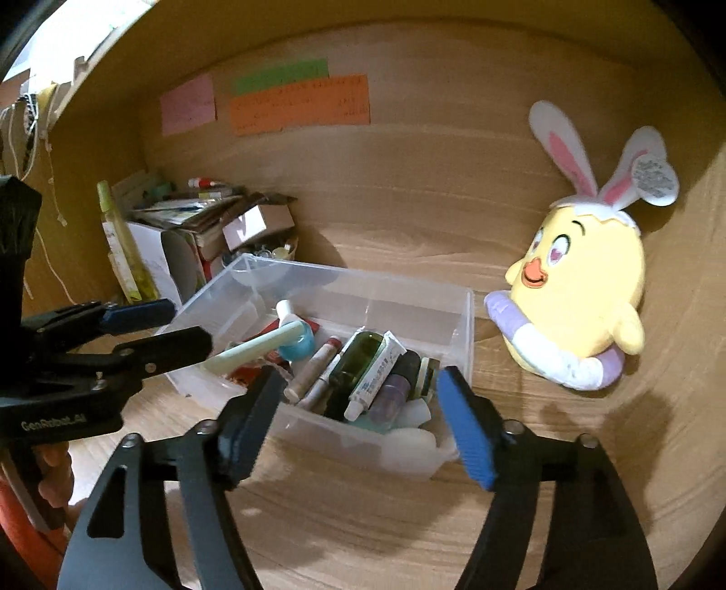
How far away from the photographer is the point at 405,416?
21.3cm

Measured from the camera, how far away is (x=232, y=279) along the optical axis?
294mm

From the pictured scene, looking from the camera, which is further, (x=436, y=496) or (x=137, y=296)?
(x=137, y=296)

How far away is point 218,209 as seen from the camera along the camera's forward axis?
1.093 feet

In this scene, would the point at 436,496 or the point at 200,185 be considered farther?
the point at 200,185

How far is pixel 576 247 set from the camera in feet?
0.558

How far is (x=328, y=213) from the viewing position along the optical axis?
37.0cm

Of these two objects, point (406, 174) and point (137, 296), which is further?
point (137, 296)

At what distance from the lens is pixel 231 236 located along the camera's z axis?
1.129 ft

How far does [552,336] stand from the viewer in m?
0.183

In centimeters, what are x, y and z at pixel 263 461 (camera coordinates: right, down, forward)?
(-7.8, 13.3, 19.6)

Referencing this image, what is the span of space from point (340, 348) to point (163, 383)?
0.699 ft

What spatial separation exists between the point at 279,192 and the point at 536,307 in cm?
35.2

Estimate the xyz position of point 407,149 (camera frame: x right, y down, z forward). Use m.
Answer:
(0.057, -0.174, 0.285)

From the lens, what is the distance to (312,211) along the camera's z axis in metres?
0.374

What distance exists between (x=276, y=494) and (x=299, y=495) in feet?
0.061

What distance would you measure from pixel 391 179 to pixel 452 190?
0.074 meters
